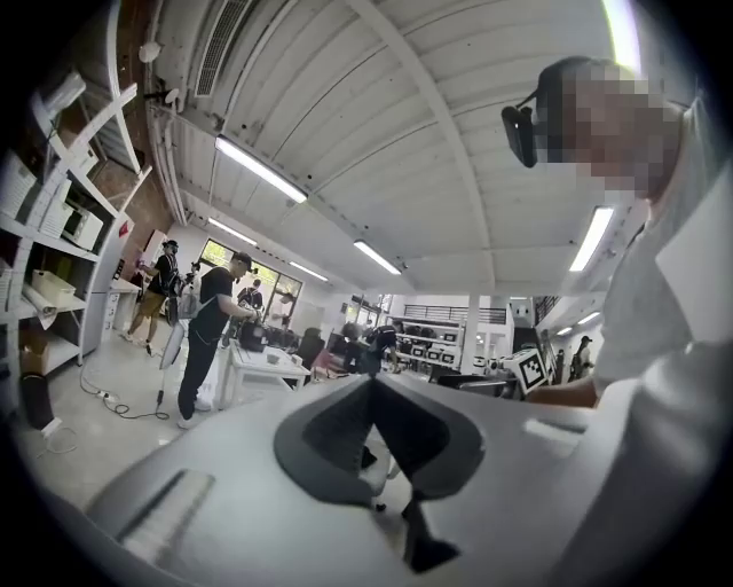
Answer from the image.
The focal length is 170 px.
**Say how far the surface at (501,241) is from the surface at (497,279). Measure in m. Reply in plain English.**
Straight-line distance, the surface at (501,241) to the surface at (497,279): 1.404 m.

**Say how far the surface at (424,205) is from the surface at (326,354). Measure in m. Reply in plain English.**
Straight-line distance, the surface at (424,205) to the surface at (326,354): 3.585 m.

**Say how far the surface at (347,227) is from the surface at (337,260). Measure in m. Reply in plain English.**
Straight-line distance, the surface at (347,227) to the surface at (337,260): 1.716 m.

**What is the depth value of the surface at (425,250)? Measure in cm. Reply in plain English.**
The surface at (425,250) is at a depth of 305.0 cm.

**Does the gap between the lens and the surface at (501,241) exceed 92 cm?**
yes

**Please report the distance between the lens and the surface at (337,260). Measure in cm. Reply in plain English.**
The camera sees the surface at (337,260) at a depth of 440.2 cm.

